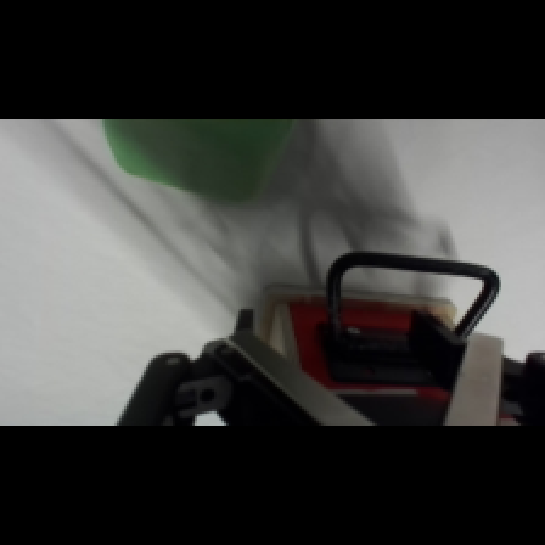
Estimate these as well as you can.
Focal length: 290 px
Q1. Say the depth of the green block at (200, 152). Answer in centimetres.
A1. 13.2 centimetres

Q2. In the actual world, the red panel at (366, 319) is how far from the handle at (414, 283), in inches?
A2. 2.0 inches

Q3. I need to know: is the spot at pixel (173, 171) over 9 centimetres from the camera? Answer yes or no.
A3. Yes

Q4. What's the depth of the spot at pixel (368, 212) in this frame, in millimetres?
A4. 192 millimetres

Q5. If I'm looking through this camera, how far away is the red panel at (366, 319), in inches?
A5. 8.3 inches

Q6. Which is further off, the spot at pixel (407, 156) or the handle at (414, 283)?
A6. The handle at (414, 283)

